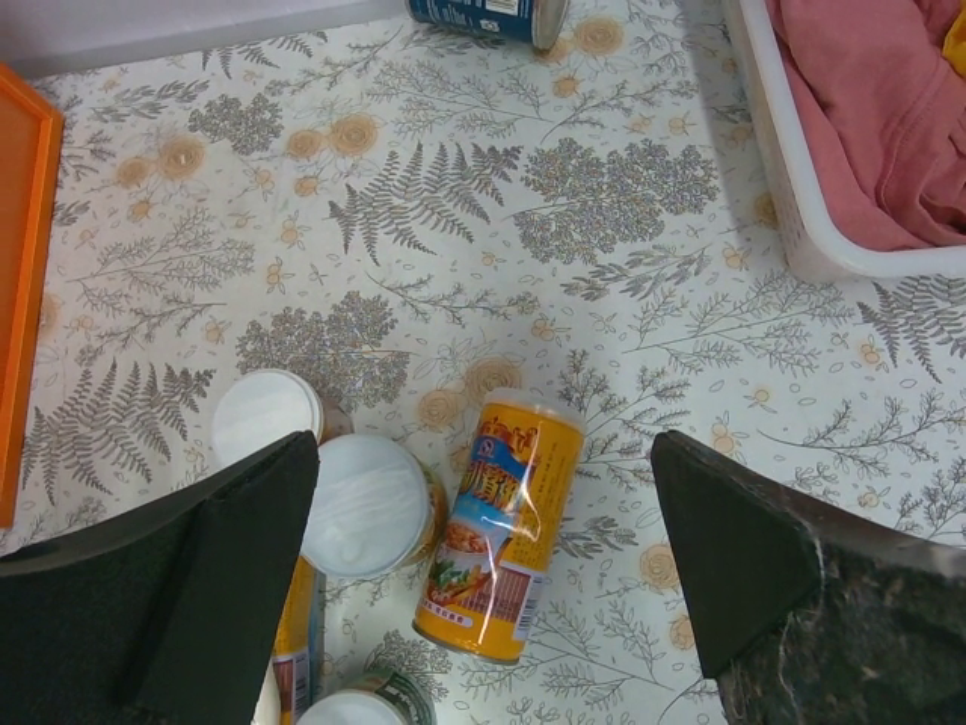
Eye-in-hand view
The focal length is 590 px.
Q1. Along its longest axis, how long is the toppled yellow-orange can? Use a full sentence.
A1. The longest visible dimension of the toppled yellow-orange can is 0.139 metres.

Q2. Planning a pinch grasp: is the toppled yellow-orange can narrower than the 0.02 metres finger gap? (Y/N)
A2. N

Q3. depth from camera for the toppled yellow-orange can
Use a full sentence.
A3. The depth at the toppled yellow-orange can is 0.322 metres.

